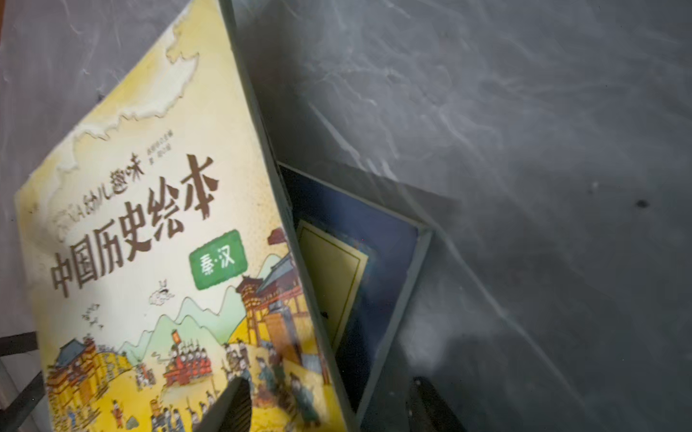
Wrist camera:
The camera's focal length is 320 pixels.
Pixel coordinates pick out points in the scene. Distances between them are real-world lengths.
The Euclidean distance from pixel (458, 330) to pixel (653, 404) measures 4.5 cm.
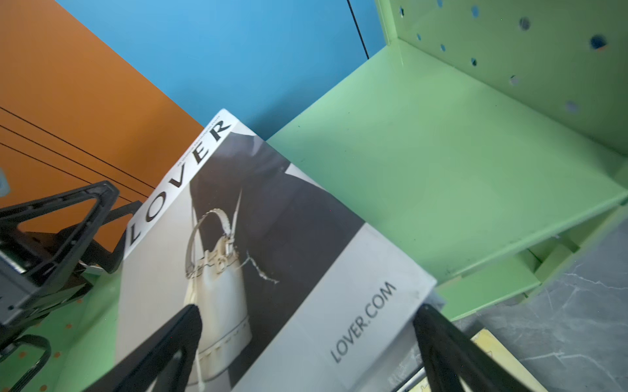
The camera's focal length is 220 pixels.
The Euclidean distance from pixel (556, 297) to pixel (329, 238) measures 34.9 cm.
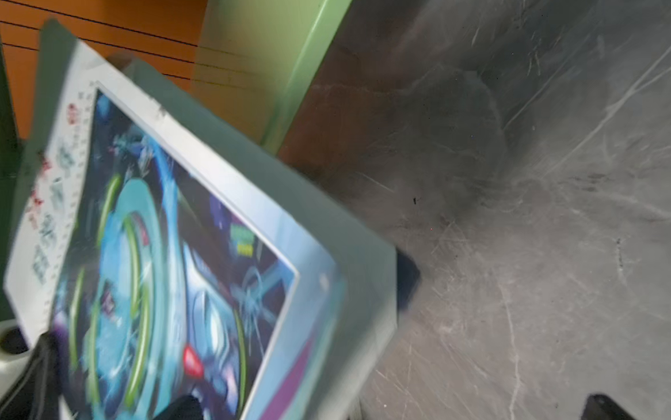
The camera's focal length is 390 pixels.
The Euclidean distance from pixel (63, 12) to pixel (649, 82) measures 66.8 cm.
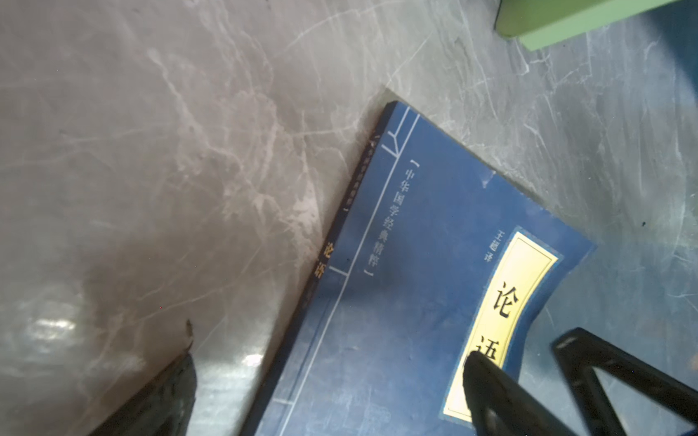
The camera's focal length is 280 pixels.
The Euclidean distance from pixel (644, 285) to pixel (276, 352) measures 35.5 cm.
